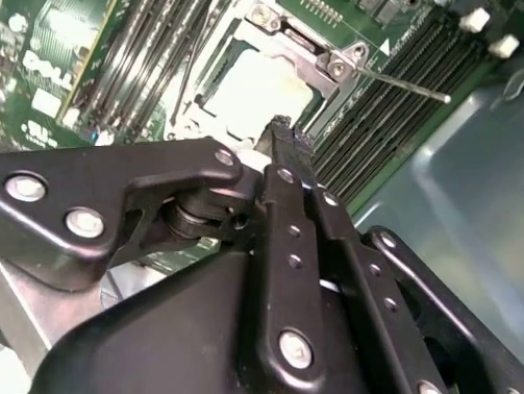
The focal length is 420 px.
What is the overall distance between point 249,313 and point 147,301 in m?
0.02

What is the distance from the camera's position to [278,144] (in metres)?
0.15

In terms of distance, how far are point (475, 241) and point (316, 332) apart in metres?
0.13

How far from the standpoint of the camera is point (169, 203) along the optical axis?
4.24 inches

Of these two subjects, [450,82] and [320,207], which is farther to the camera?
[450,82]

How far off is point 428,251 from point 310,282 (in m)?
0.13

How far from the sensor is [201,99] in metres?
0.21

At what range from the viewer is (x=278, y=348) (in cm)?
6.2

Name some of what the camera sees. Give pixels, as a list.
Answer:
- thin lever (402,85)

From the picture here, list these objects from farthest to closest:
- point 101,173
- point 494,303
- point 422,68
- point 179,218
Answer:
1. point 422,68
2. point 494,303
3. point 179,218
4. point 101,173

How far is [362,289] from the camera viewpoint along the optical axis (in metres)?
0.09

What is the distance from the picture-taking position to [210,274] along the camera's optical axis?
8.0 cm

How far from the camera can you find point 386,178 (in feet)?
0.80

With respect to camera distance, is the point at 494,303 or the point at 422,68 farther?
the point at 422,68

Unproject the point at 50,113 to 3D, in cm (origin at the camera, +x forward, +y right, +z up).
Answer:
(22.1, -11.6, 4.6)

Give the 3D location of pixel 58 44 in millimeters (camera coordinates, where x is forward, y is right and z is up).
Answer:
(201, -103, 77)

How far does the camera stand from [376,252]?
4.10 inches

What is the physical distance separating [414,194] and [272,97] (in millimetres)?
91
